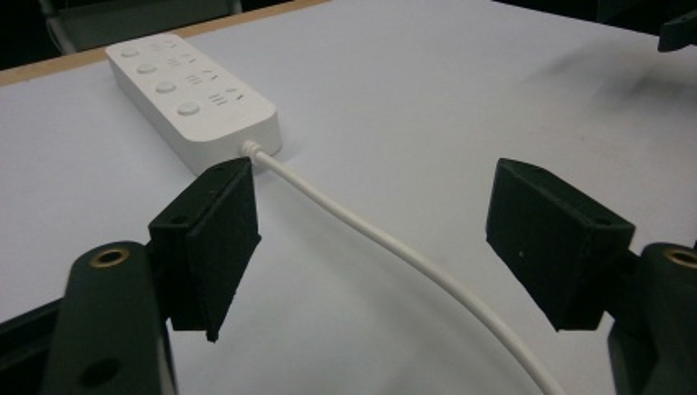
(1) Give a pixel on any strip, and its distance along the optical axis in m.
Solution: column 193, row 99, 0.260 meters
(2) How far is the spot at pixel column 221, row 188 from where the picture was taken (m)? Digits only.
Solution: 0.089
